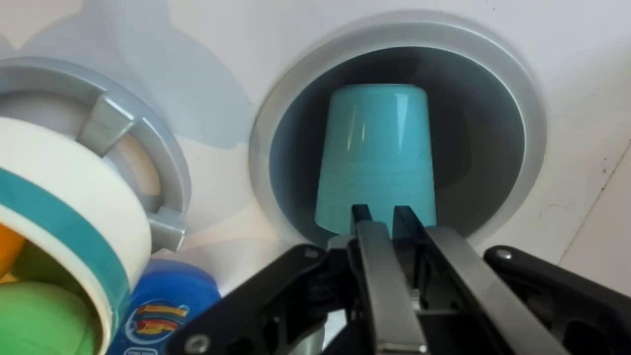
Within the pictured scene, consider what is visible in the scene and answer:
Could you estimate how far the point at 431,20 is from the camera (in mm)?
159

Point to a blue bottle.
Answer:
[173,281]

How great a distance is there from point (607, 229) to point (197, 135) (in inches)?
9.73

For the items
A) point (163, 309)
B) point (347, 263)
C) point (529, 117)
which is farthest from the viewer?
point (163, 309)

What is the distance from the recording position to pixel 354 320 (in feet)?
0.314

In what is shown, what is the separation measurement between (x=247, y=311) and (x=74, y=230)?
0.288 ft

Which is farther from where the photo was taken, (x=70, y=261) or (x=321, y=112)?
(x=321, y=112)

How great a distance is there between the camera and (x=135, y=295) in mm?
216

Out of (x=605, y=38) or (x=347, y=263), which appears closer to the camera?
(x=347, y=263)

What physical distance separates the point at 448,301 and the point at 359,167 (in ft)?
0.230

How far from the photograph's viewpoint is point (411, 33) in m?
0.162

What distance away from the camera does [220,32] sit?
16.3cm

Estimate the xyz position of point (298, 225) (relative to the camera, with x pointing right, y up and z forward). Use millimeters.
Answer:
(-11, -28, 223)

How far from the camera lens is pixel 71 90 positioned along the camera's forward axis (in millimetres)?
167

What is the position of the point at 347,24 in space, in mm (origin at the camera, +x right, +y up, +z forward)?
(14, 69, 161)

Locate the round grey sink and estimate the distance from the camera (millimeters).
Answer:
(534, 118), 183 millimeters

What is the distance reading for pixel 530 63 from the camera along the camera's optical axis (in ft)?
0.554

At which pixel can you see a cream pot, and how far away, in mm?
(68, 173), 144 mm

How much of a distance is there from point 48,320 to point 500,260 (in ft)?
0.554

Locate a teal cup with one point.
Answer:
(376, 143)

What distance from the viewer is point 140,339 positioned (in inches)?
7.85
